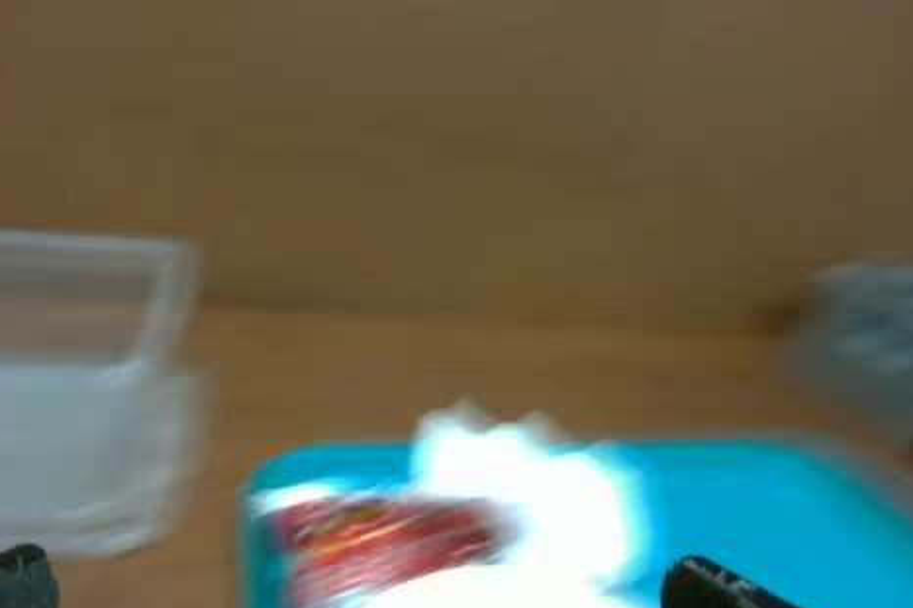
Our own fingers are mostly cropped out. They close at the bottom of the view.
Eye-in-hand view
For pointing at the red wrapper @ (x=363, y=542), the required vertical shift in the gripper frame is down.
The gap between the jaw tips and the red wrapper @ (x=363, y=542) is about 8.8 inches.
